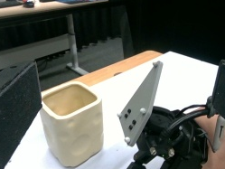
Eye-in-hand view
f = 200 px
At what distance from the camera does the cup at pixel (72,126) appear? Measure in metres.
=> 0.27
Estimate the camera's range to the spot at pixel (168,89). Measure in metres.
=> 0.52
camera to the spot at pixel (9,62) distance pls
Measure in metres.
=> 1.64
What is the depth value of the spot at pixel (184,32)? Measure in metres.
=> 1.29
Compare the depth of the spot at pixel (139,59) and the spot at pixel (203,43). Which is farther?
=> spot at pixel (203,43)
